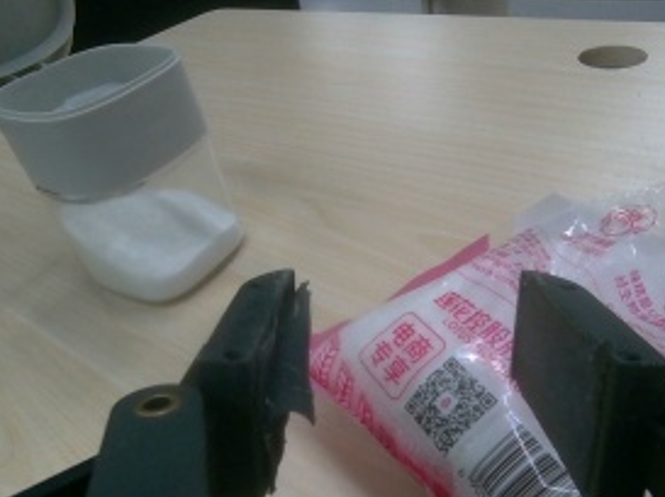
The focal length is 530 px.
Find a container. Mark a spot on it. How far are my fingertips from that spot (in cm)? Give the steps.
Where the fingertips would meet: at (399, 303), depth ~ 11.2 cm
Container: at (93, 110), depth ~ 20.1 cm
Forward = object depth - fingertip depth = 20.1 - 11.2 = 8.9 cm
Right of the fingertips ~ -10.9 cm
Down from the fingertips ~ -6.8 cm
Straight-line distance = sqrt(forward**2 + right**2 + down**2) = sqrt(8.9**2 + (-10.9)**2 + (-6.8)**2) = 15.6 cm
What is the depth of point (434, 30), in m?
0.519
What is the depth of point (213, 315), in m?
0.255
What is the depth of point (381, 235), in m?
0.284
